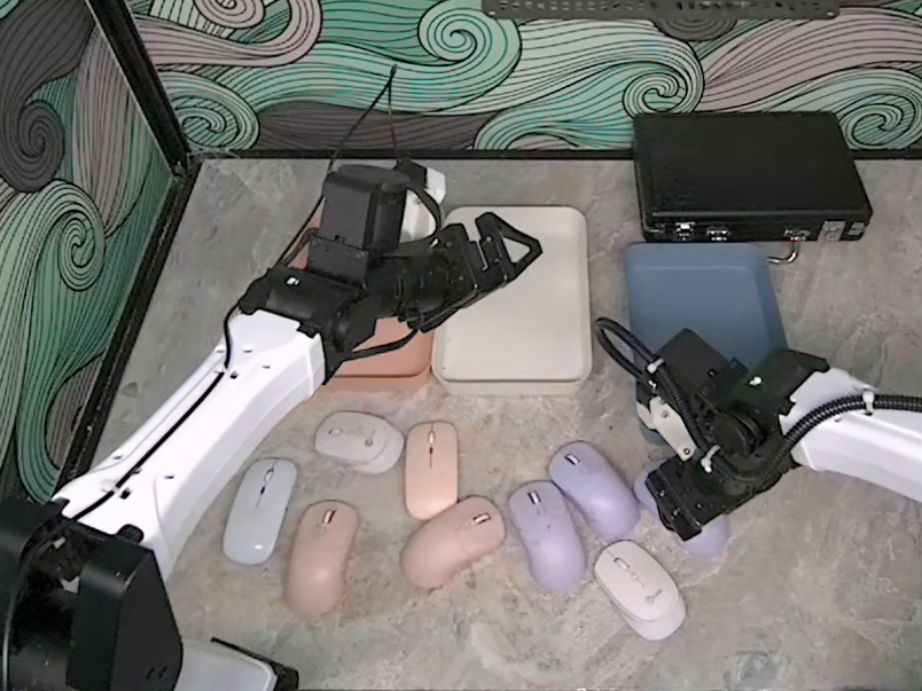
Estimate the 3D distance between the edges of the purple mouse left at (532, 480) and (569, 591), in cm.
11.4
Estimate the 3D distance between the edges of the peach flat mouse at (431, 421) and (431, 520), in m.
0.10
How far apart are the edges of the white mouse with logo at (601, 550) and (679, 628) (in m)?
0.10
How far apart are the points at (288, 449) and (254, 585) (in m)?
0.14
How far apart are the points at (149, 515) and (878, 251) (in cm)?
96.6
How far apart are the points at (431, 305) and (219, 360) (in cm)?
21.9
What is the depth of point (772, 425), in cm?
60.2
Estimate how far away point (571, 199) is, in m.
1.19
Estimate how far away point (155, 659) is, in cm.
43.8
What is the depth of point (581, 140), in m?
1.28
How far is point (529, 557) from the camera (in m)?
0.84
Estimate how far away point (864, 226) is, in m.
1.10
